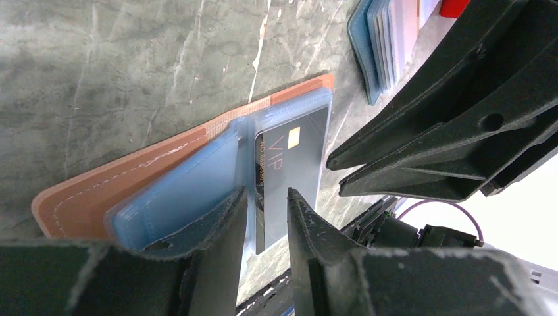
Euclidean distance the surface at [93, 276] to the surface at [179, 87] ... 83 mm
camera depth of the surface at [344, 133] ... 242 mm
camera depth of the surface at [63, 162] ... 83 mm
